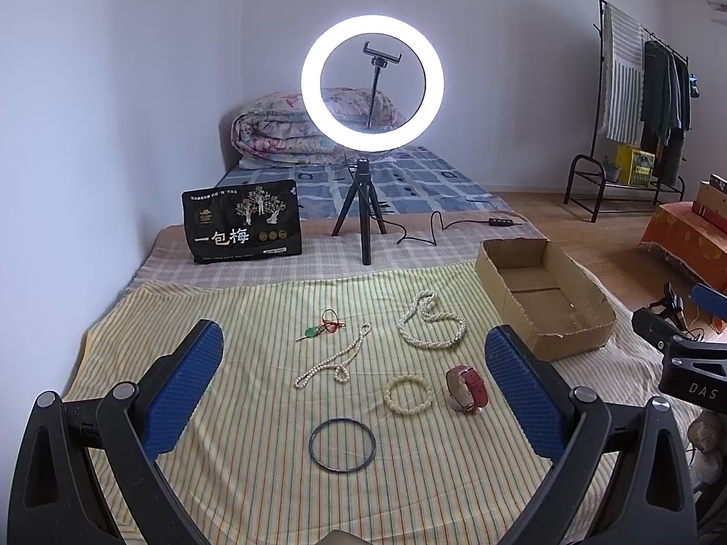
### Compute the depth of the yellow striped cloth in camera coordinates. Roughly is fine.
240 mm

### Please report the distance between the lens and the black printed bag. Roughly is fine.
602 mm

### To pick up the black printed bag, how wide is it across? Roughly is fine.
148 mm

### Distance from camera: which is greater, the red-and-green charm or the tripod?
the tripod

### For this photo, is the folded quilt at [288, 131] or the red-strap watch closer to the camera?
the red-strap watch

